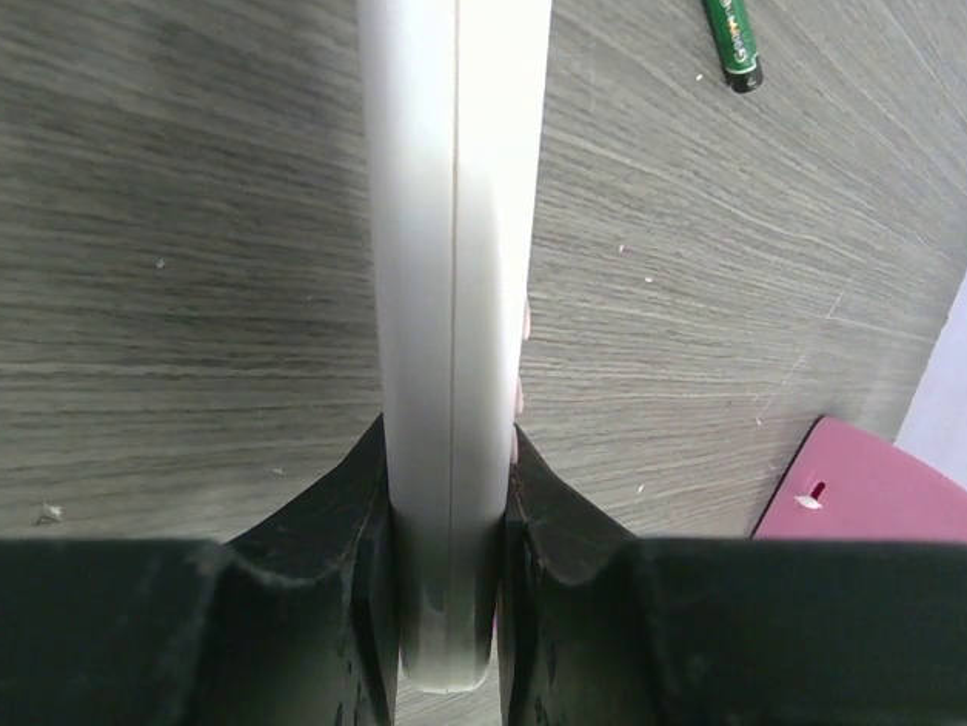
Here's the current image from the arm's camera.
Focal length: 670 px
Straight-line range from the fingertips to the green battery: 0.15 m.
